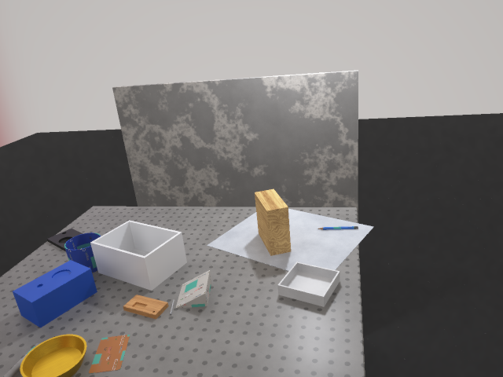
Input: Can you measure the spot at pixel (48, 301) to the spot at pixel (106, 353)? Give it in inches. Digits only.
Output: 7
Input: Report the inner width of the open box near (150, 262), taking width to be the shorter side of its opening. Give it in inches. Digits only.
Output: 4
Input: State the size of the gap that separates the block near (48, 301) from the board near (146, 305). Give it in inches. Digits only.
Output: 4
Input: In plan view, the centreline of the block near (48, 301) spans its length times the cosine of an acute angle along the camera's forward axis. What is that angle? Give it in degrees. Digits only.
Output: 37
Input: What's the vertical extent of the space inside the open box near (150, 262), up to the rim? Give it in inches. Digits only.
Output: 3
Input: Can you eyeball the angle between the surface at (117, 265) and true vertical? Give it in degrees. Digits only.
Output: 0
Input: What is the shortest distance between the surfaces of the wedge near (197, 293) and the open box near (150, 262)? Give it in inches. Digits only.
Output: 2
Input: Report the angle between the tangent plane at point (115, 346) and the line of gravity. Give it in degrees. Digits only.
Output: 90
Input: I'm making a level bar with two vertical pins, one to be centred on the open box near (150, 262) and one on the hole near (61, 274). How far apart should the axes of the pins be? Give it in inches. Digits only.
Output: 7
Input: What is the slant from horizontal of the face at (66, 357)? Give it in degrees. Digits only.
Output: 0
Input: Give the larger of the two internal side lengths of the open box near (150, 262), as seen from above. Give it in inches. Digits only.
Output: 7
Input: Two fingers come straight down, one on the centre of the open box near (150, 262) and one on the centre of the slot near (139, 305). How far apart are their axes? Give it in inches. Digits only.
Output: 7
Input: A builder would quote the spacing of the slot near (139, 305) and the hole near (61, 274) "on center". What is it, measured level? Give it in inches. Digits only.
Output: 7
